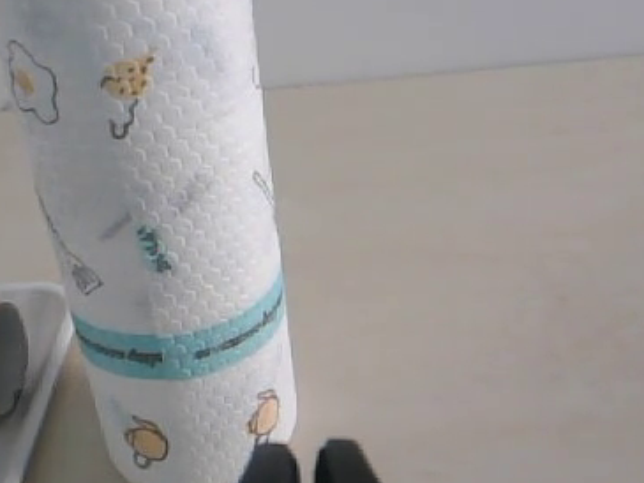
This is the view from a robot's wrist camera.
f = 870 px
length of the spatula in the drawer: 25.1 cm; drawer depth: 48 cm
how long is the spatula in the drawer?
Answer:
the spatula in the drawer is 25.1 cm long.
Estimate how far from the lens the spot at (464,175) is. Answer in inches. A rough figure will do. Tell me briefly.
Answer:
It's about 22 in away.
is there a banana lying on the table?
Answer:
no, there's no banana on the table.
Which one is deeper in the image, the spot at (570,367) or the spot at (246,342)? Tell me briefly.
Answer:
Looks like the spot at (570,367).
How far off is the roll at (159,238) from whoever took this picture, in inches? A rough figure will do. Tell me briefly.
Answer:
The depth is 11 in.
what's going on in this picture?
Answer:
a white patterned roll with a teal band stands on a light wood-look surface, with part of a pale tray holding something grey at the left edge and two dark gripper tips at the bottom.
